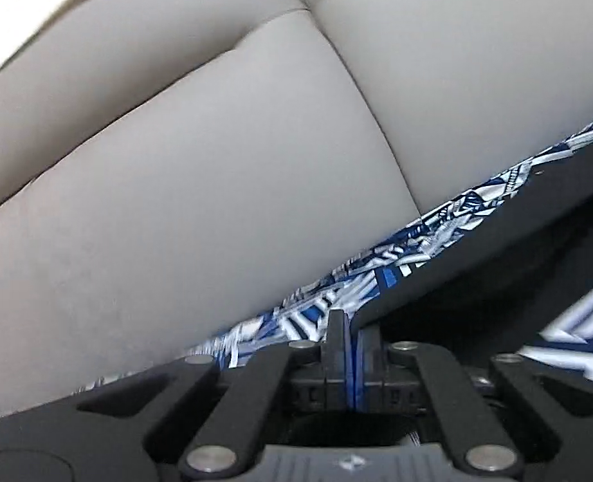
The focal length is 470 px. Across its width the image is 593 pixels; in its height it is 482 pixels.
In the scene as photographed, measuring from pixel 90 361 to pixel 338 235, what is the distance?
0.988 ft

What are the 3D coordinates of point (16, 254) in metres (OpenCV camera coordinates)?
(-0.311, 0.021, 0.466)

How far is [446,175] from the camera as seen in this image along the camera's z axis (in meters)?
0.456

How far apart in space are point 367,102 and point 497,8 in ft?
0.546

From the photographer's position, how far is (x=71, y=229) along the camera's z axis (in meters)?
0.454

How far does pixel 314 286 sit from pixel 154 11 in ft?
1.052

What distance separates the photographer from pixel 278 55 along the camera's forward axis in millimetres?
448

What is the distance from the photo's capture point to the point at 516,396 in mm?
73

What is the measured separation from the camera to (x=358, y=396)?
9.5 centimetres

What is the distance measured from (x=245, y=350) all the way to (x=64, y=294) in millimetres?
208

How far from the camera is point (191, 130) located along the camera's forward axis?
1.459 feet

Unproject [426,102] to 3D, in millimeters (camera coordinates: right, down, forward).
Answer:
(125, -133, 439)

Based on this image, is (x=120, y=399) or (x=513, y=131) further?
(x=513, y=131)

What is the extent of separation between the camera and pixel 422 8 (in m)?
0.424

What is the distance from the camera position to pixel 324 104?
0.446 m

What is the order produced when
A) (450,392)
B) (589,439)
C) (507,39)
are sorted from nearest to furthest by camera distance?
(589,439)
(450,392)
(507,39)

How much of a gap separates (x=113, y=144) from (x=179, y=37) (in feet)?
0.414

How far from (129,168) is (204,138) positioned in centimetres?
8.1

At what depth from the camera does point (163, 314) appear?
1.520ft

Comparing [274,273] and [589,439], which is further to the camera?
[274,273]

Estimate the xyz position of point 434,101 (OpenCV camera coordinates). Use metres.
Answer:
(0.132, -0.134, 0.438)

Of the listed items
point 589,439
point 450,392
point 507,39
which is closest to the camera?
point 589,439

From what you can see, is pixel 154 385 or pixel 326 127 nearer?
pixel 154 385
